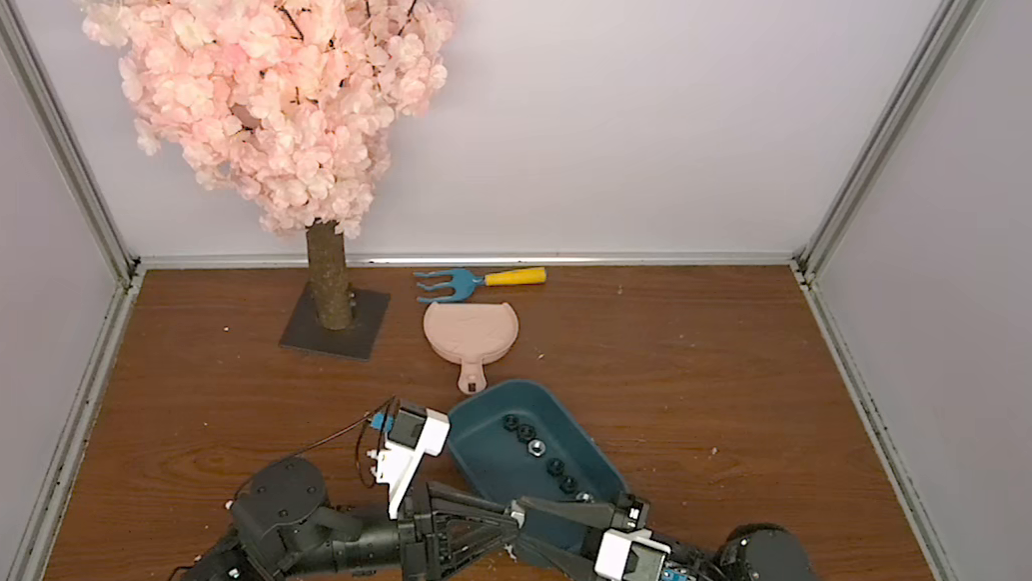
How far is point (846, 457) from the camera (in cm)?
100.4
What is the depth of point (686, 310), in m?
1.156
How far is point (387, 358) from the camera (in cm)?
110.8
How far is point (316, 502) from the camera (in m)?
0.544
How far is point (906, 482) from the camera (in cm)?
102.3
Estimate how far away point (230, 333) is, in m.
1.154
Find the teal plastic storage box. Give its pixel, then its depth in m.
(511, 433), 1.015 m
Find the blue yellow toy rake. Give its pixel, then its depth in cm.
(460, 286), 118.4 cm
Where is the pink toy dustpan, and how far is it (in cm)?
(471, 336), 113.3 cm
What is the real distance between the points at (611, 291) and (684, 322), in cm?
12.4
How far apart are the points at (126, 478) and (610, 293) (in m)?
0.786
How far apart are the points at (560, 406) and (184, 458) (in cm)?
52.4
